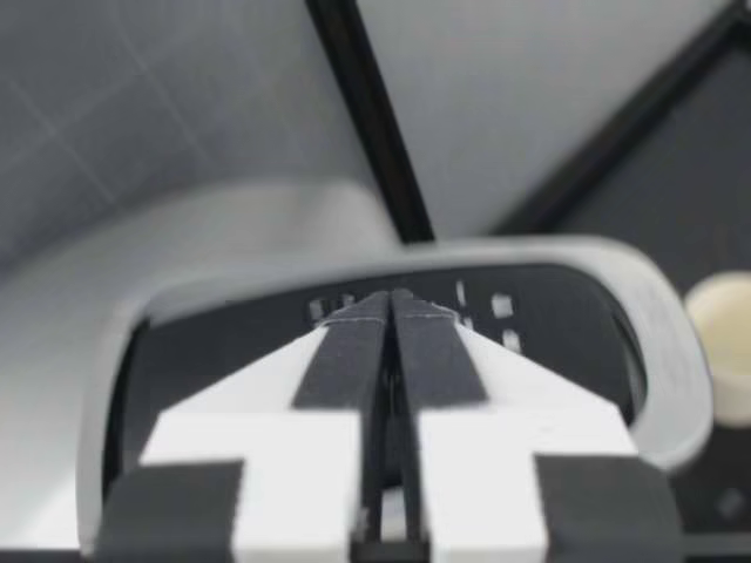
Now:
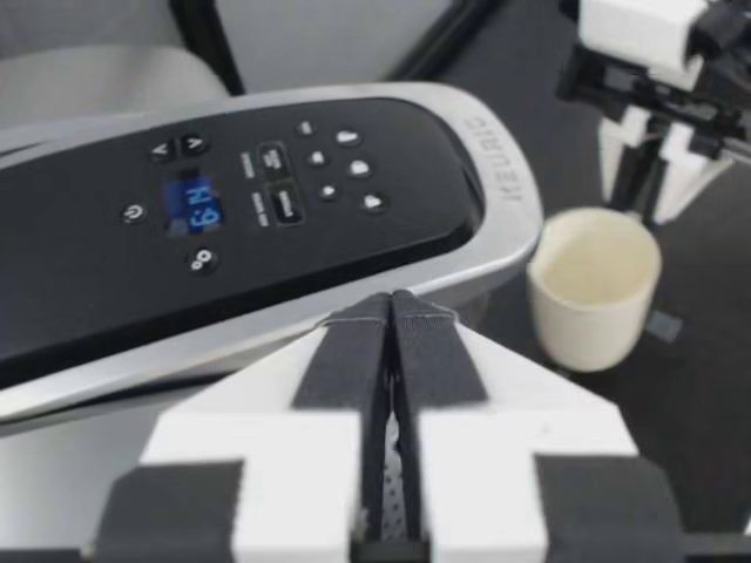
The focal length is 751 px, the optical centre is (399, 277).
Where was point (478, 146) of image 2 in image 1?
[645, 321]
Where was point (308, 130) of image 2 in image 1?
[461, 291]
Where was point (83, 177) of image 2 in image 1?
[246, 332]
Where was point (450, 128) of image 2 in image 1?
[614, 299]
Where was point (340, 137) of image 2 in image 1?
[494, 301]
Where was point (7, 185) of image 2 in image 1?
[180, 334]
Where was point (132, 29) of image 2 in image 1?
[313, 141]
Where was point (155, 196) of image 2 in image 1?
hidden
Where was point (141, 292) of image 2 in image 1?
hidden
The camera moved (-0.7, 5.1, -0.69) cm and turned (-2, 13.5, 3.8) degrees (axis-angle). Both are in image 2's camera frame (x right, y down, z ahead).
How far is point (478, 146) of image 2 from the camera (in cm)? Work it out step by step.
In image 1: (645, 321)
Lens distortion: small
Corrected for the turn = (645, 321) rotated by (2, -13.5, -3.8) degrees = (461, 283)
Shift in y = 283 - 146 = 137 px
Pixels from centre = 283 - 277 = 6 px
Depth = (focal length * move down - pixels from centre * move ahead) / shift = (751 * 5.1 - 6 * (-0.69)) / 137 = (3830.1 - (-4.14)) / 137 = 3834.24 / 137 = 28.0 cm
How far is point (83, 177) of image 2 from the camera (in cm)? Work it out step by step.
In image 1: (246, 332)
Lens distortion: small
Corrected for the turn = (246, 332) rotated by (2, -13.5, -3.8) degrees = (53, 326)
Shift in y = 326 - 177 = 149 px
Pixels from centre = 326 - 277 = 49 px
Depth = (focal length * move down - pixels from centre * move ahead) / shift = (751 * 5.1 - 49 * (-0.69)) / 149 = (3830.1 - (-33.81)) / 149 = 3863.91 / 149 = 25.9 cm
